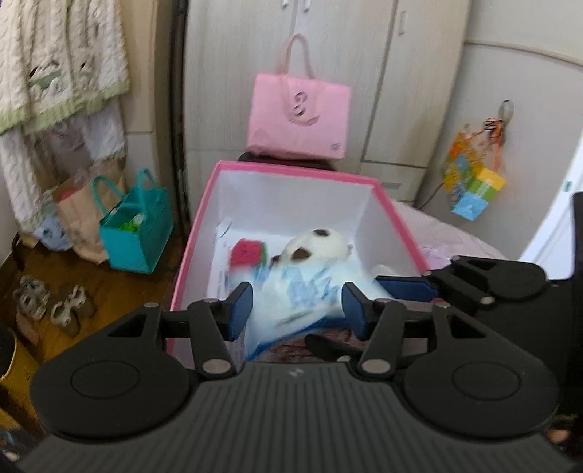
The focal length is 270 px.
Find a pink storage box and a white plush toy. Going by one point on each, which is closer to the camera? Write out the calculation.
Pink storage box: at (270, 204), depth ~ 35.1 cm
White plush toy: at (323, 243), depth ~ 28.4 cm
Depths: 28.4 < 35.1
Closer to the camera: white plush toy
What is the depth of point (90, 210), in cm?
78.1
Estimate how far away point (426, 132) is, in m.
1.031
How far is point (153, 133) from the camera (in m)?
0.987
